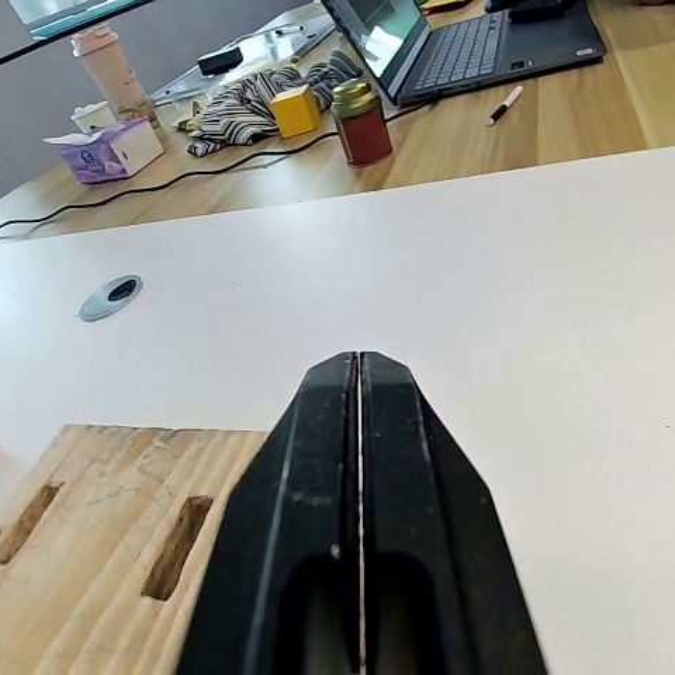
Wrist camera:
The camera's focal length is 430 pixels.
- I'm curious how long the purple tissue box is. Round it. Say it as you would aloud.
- six inches
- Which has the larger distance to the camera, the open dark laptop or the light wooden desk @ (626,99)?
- the open dark laptop
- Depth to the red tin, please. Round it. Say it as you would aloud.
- seventeen inches
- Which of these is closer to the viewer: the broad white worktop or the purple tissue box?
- the broad white worktop
